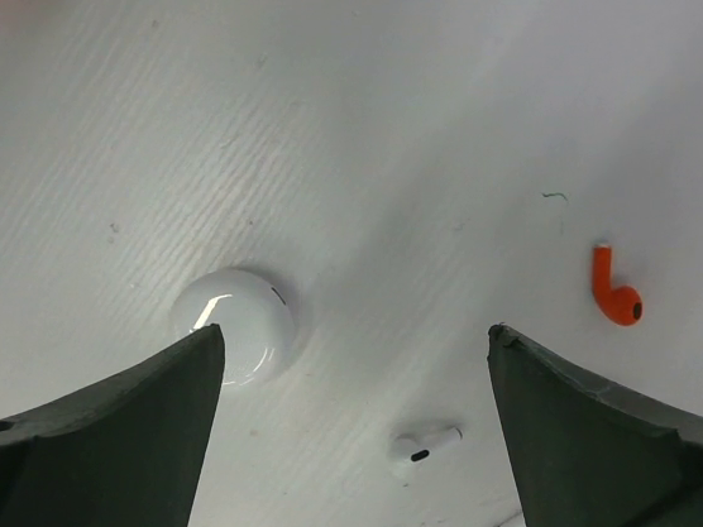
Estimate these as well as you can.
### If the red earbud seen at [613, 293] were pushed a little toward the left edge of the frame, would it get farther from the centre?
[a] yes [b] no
b

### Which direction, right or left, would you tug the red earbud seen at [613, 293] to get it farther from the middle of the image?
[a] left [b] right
b

